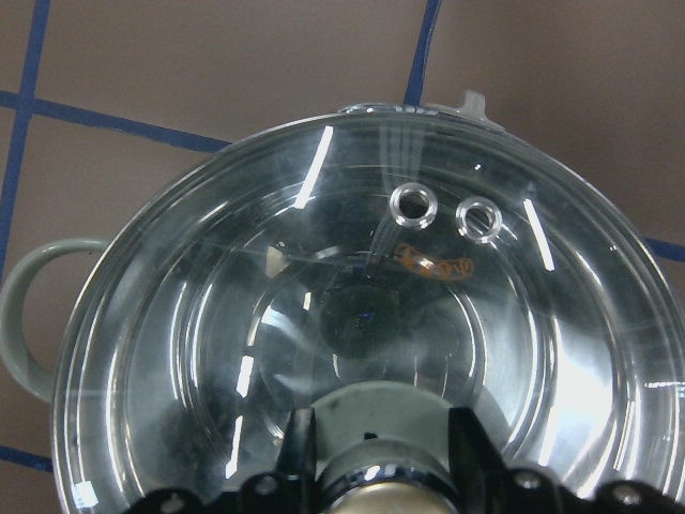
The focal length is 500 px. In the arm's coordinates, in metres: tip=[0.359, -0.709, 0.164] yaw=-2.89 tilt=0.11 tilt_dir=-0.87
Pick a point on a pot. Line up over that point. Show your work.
Pot: pixel (400, 245)
Where the gripper would land: (381, 436)
Offset right in the image ≈ 0.012 m
Offset up in the image ≈ 0.061 m
Image right, in the arm's axes = (cos(yaw), sin(yaw)) = (cos(-2.89), sin(-2.89)) = (-0.969, -0.249)
Image up, in the arm's axes = (-sin(yaw), cos(yaw)) = (0.249, -0.969)
Move = offset right × image right + offset up × image up = 0.012 × (-0.969, -0.249) + 0.061 × (0.249, -0.969) = (0.004, -0.062) m
Target = tip + move = (0.359, -0.709) + (0.004, -0.062) = (0.363, -0.771) m
Length of the move = √(0.004² + (-0.062)²) = 0.062 m
Already lined up (within 0.02 m)? 0.062 ≥ 0.02, so no
